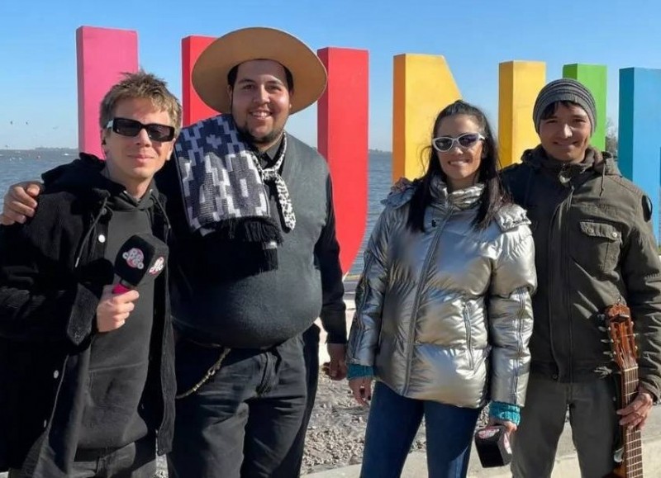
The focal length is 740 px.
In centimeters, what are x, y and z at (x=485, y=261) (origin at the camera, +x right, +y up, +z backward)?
(59, -8, -280)

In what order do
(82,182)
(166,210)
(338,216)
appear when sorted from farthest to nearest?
(338,216)
(166,210)
(82,182)

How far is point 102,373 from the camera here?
2332 mm

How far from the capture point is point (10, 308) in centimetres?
214

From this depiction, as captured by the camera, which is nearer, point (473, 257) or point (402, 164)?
point (473, 257)

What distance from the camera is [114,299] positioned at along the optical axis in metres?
2.20

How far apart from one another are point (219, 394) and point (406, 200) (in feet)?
3.51

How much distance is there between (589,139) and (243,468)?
2.02 metres

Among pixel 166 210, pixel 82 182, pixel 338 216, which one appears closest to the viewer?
pixel 82 182

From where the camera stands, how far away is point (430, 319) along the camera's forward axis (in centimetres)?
282

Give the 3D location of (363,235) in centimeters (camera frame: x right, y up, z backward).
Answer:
(31, 3, -699)

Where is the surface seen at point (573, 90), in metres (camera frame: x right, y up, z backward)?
(1.02, 0.62, -3.09)

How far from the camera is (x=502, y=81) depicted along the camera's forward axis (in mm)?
7828

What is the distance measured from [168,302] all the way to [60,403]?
49cm

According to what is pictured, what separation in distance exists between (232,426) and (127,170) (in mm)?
1091

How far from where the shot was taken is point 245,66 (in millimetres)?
3006

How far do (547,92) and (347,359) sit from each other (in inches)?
56.0

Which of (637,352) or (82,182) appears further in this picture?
(637,352)

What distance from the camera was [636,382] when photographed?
307 centimetres

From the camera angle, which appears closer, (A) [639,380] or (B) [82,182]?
(B) [82,182]

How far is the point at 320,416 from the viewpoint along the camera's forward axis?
5.07 metres

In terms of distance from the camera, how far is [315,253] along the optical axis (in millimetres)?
3203

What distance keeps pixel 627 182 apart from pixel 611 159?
0.12 metres
